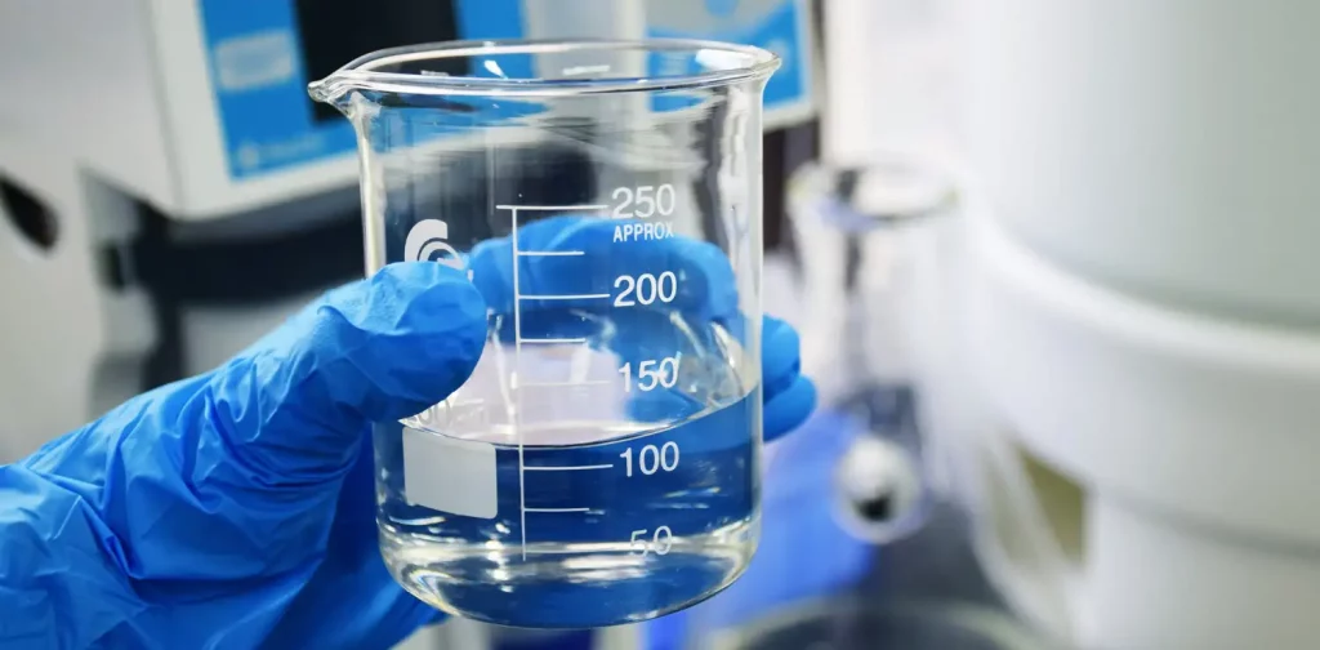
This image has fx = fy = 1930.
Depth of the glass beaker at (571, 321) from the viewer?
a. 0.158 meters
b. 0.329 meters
b
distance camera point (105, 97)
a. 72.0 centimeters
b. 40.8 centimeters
b
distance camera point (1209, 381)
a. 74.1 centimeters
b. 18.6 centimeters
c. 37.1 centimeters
c
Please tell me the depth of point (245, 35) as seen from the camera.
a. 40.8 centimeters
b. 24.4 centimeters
a
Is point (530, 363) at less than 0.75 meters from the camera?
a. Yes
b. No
a
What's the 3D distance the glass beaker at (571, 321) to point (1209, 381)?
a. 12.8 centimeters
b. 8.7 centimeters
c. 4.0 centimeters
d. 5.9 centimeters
a
